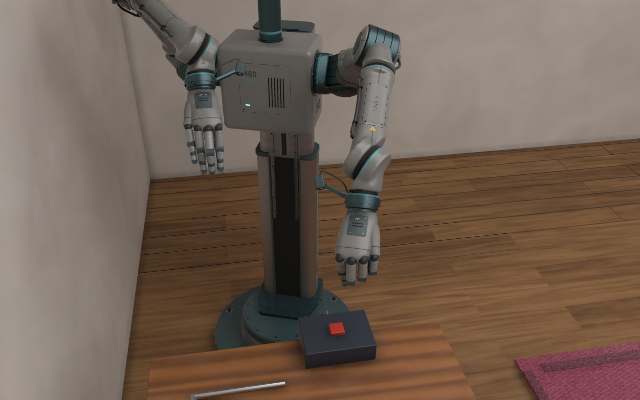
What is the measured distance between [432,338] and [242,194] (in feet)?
6.672

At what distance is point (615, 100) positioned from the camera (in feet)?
11.410

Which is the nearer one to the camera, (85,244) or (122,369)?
(85,244)

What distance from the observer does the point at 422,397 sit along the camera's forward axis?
1.049 metres

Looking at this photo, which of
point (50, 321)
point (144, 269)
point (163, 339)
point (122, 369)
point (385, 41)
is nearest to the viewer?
point (385, 41)

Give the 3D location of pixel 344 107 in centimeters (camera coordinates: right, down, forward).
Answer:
(13.7, -51.8, 317.1)

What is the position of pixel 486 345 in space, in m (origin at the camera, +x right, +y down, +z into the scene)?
(0.642, 0.561, 2.183)

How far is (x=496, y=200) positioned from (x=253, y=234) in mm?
1313

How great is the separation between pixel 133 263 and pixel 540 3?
2470 mm

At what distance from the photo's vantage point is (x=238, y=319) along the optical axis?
2.225m

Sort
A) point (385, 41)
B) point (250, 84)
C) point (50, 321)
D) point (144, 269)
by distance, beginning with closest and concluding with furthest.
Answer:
point (385, 41), point (50, 321), point (250, 84), point (144, 269)

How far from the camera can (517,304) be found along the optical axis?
7.789ft

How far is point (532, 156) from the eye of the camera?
3.457 m

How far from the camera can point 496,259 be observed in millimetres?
2623

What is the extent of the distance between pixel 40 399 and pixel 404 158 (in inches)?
101.18

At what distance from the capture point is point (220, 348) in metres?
2.100

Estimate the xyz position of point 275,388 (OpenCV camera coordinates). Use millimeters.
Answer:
(-84, 354, 1064)

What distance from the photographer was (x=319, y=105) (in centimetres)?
163.6

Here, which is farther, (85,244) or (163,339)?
(163,339)

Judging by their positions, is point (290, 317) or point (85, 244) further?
point (290, 317)

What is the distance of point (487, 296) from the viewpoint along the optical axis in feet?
7.918

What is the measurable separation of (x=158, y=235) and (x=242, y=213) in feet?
1.418

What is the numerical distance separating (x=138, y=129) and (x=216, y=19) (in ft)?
2.278
